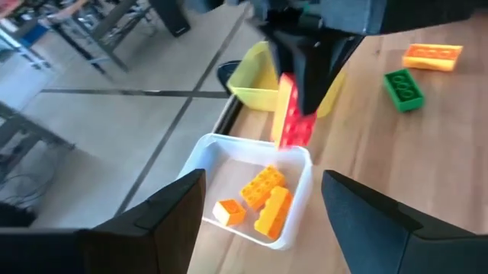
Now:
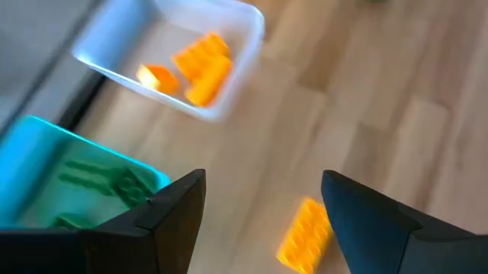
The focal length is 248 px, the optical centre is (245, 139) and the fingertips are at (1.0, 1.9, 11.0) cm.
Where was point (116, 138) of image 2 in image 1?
[200, 266]
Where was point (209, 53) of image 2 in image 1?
[269, 185]
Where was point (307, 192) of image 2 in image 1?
out of view
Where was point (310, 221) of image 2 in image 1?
out of view
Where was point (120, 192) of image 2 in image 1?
out of view
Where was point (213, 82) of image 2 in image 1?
[276, 211]
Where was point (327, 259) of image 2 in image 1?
out of view
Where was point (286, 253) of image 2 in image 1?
out of view
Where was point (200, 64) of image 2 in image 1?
[264, 195]
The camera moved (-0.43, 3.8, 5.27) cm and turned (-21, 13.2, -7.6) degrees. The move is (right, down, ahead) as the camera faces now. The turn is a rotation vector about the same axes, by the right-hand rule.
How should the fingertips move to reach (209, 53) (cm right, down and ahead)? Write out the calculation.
In image 1: (269, 185)
Lens distortion: small
Without the rotation = (269, 185) rotated by (21, -13.2, 7.6) degrees = (211, 92)
Shift in y = 92 - 53 = 39 px
Pixels from centre = 92 - 139 = -47 px
Depth = (focal length × move down - pixels from centre × move ahead) / shift = (248 × 3.8 - (-47) × 5.27) / 39 = (942.4 - (-247.69)) / 39 = 1190.09 / 39 = 30.5 cm
Right of the camera = (x - centre x) × depth / focal length = (209 - 245) × 30.5 / 248 = -4.4 cm
Down from the camera = (y - centre y) × depth / focal length = (53 - 139) × 30.5 / 248 = -10.6 cm
From the fingertips = (right, down, depth) - fingertips = (-4.4, -10.6, 30.5) - (1.0, 1.9, 11.0) = (-5.4, -12.5, 19.5) cm
If I closed now, would that point be between the fingertips? no
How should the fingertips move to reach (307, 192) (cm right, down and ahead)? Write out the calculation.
In image 1: out of view, so can't triangulate
Depth ≈ 25.9 cm
Right of the camera ≈ 6.5 cm
Down from the camera ≈ 5.7 cm
From the fingertips = (right, down, depth) - fingertips = (6.5, 5.7, 25.9) - (1.0, 1.9, 11.0) = (5.5, 3.8, 14.9) cm
If I closed now, would that point be between the fingertips? no
